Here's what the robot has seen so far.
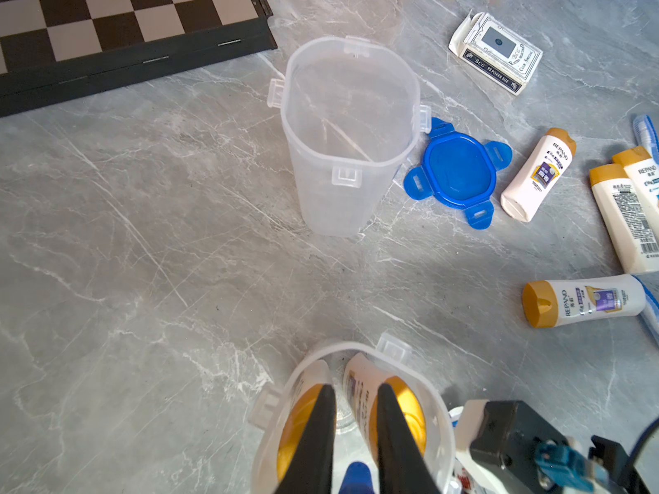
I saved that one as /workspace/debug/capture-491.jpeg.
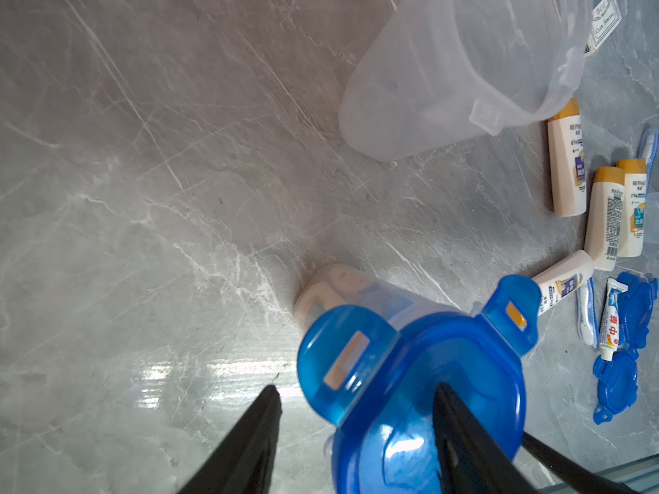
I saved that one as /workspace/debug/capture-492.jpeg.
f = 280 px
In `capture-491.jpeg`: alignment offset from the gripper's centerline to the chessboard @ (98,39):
9 in to the left and 5 in up
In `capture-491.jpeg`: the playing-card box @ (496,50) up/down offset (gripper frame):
5 in up
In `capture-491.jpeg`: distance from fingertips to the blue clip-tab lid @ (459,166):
11 in
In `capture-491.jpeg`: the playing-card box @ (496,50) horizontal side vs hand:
Right
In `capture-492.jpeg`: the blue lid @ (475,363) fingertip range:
2 in
